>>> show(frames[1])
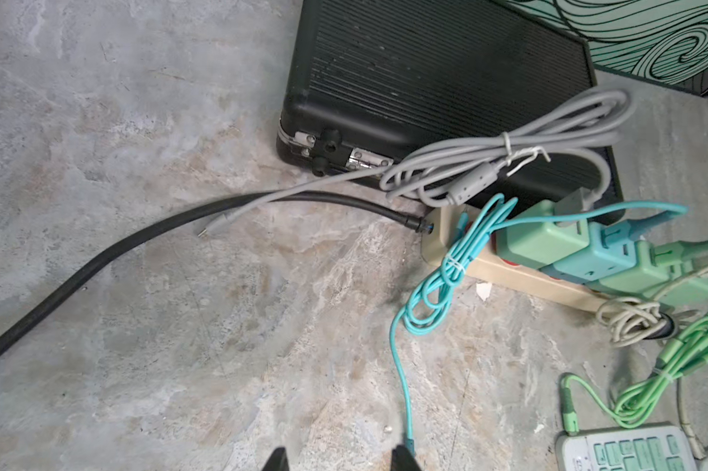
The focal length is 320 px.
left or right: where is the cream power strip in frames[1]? right
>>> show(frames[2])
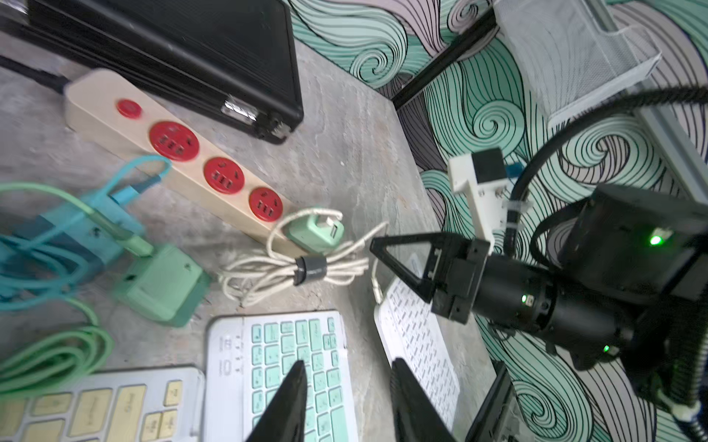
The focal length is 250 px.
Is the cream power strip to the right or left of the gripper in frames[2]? left
